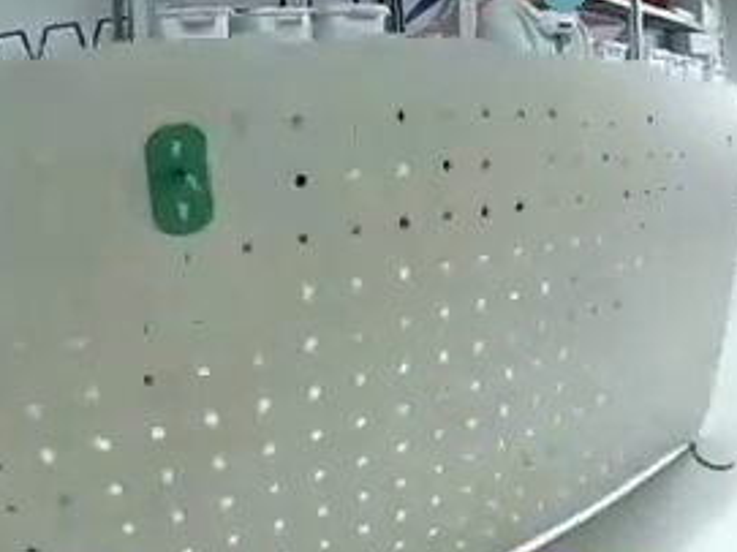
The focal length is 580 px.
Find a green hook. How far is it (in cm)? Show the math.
Position in the image: (178, 178)
Endpoints: (172, 124), (186, 235)
Size in pixels = √((186 − 172)² + (235 − 124)²) = 112 px
True size ≈ 4.5 cm
Depth = focal length × true size ÷ size in pixels = 580 × 4.5 ÷ 112 = 23.3 cm
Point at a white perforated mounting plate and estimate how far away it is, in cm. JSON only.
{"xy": [349, 360], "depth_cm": 28.0}
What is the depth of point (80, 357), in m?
0.223
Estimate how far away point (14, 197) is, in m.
0.193
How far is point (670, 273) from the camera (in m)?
0.389
